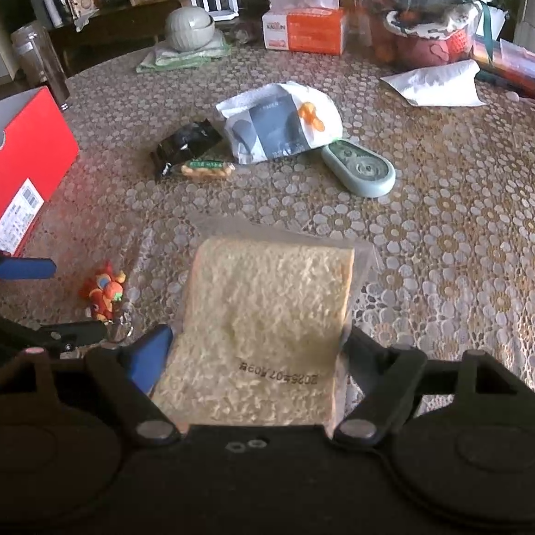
Operator: From the camera, how far is the toy at pixel x=102, y=289 in inches?
Robot: The toy at pixel x=102, y=289 has a depth from the camera of 10.2 in.
Operator: Is the tissue box at pixel x=294, y=26 nearer to the camera than the black snack packet, or the other way round?
Robot: When the black snack packet and the tissue box at pixel x=294, y=26 are compared by distance to the camera, the closer is the black snack packet.
Operator: The black snack packet, length end to end in inches?
Robot: Measured end to end, the black snack packet is approximately 2.9 in.
